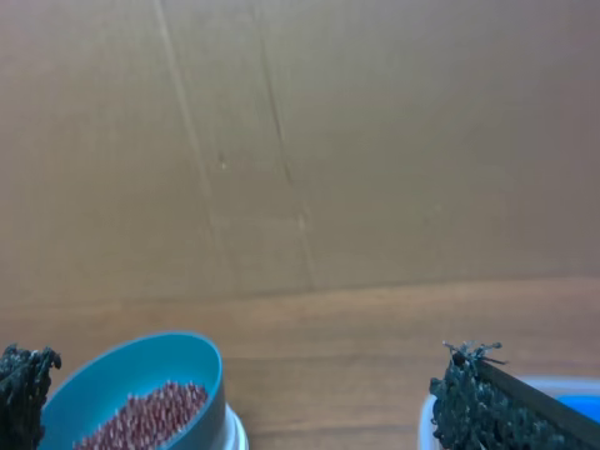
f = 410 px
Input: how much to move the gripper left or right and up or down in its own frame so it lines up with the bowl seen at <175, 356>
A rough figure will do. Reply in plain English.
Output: In the end effector's frame, pointing the fingers straight at the bowl seen at <175, 356> calls for a shift of 3 inches to the left and 9 inches down.
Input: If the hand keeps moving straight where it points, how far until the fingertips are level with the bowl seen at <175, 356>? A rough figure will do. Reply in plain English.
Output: Counting only the direction the gripper points, the bowl seen at <175, 356> is ahead of the jaw tips by 10 inches.
